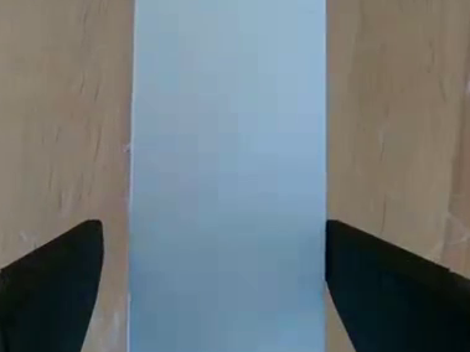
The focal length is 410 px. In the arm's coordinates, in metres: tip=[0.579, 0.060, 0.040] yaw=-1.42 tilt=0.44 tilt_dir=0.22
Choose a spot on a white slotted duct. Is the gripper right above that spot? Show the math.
White slotted duct: pixel (230, 177)
Where the gripper would land: (213, 247)
Gap right in the picture: about 0.004 m
Gap up in the picture: about 0.018 m
Picture right, in the arm's axes = (cos(yaw), sin(yaw)) = (cos(-1.42), sin(-1.42)) = (0.150, -0.989)
Picture up, in the arm's axes = (-sin(yaw), cos(yaw)) = (0.989, 0.150)
Move = gap right * picture right + gap up * picture up = 0.004 * (0.150, -0.989) + 0.018 * (0.989, 0.150) = (0.018, -0.001) m
New position = tip + move = (0.579, 0.060) + (0.018, -0.001) = (0.597, 0.059) m
Distance to move = sqrt(0.018^2 + (-0.001)^2) = 0.018 m
Lined up (within 0.02 m)? 0.018 < 0.02, so yes
